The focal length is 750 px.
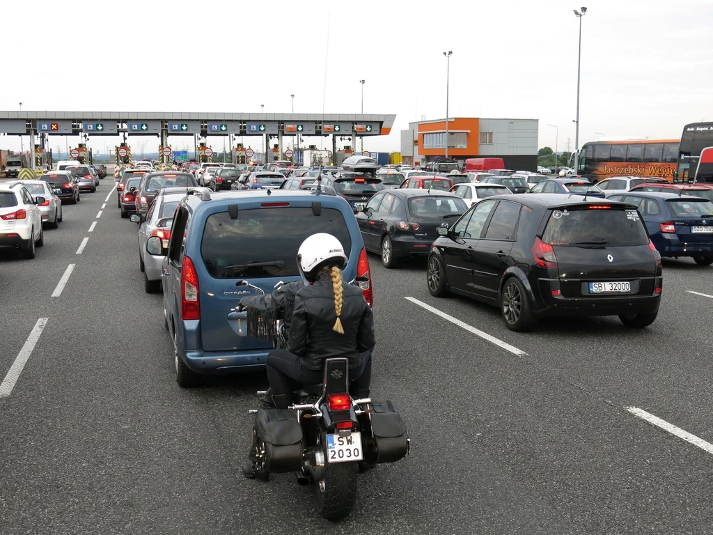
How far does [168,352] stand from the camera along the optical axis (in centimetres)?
772

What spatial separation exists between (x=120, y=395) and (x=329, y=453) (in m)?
3.11

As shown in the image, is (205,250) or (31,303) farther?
(31,303)

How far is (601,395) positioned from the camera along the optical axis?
6.33 meters

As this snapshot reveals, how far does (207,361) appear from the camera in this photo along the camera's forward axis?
5.97 meters

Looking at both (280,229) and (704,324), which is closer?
(280,229)

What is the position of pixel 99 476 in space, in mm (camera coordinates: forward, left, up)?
(4598, 1573, -1275)

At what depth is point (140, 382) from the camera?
6.66m

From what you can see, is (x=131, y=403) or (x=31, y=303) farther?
(x=31, y=303)

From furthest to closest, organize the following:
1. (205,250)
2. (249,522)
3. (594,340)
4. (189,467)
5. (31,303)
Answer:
(31,303), (594,340), (205,250), (189,467), (249,522)

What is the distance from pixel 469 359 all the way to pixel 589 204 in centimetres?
258

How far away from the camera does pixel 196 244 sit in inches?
236

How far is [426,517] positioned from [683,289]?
9.70 metres

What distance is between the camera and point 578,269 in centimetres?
832

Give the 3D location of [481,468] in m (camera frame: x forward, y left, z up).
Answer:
(4.71, -0.78, -1.26)

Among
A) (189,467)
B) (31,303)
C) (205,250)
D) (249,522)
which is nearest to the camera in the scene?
(249,522)

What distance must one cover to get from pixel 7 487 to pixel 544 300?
19.0 ft

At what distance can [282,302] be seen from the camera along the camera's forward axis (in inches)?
164

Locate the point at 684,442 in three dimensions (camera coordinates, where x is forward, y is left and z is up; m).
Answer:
(5.21, -2.27, -1.21)

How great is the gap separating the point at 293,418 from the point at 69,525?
1.29 m

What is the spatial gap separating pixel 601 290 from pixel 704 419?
277 centimetres

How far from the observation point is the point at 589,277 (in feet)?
27.3

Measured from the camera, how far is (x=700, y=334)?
345 inches
